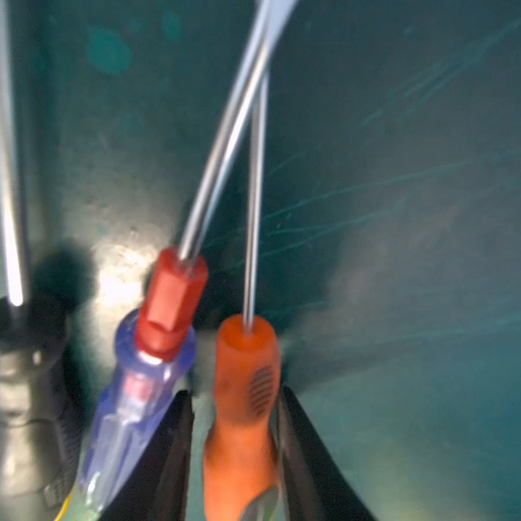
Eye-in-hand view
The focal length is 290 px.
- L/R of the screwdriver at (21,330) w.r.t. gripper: left
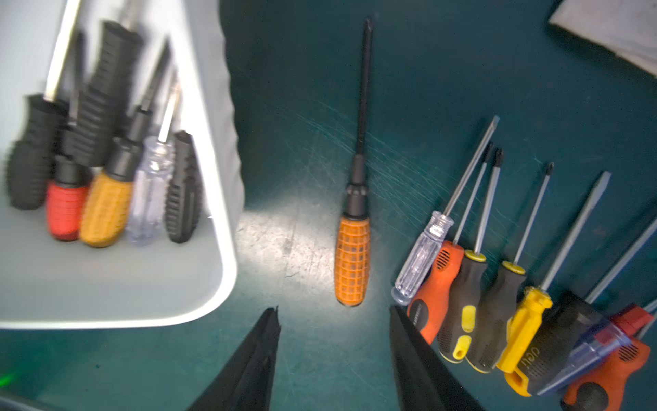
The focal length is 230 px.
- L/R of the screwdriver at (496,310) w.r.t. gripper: right
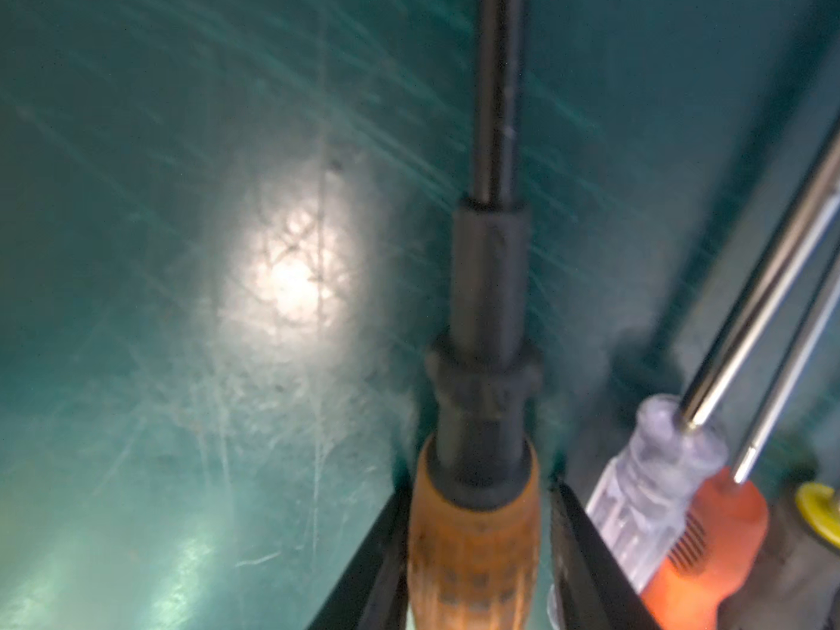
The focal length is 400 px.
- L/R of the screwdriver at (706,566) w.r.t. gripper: right
